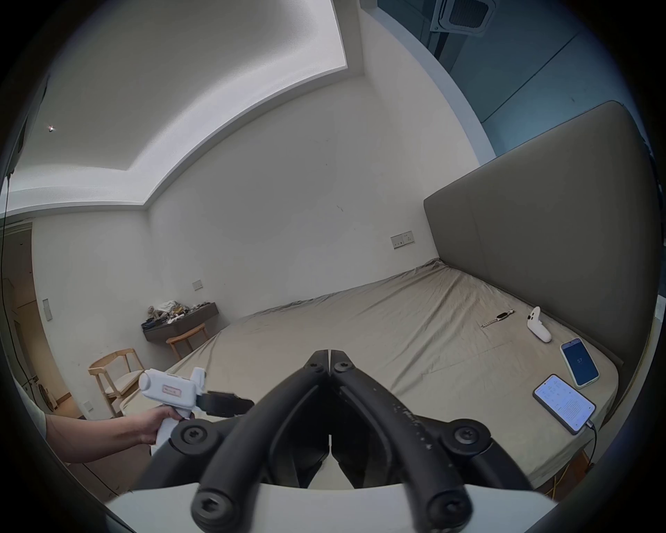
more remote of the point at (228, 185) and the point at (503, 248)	The point at (228, 185).
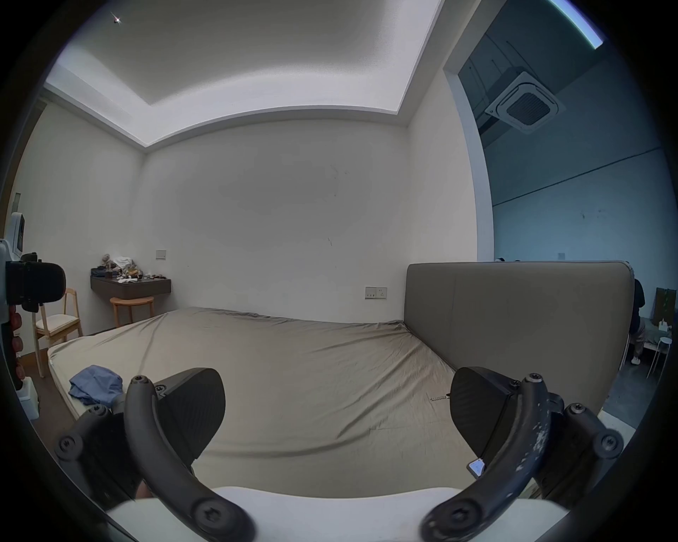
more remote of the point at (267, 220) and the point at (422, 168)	The point at (267, 220).
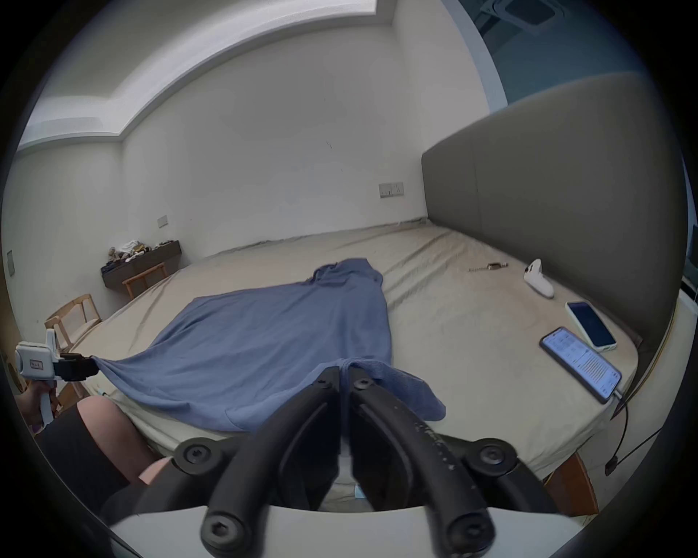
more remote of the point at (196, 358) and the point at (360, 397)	The point at (196, 358).
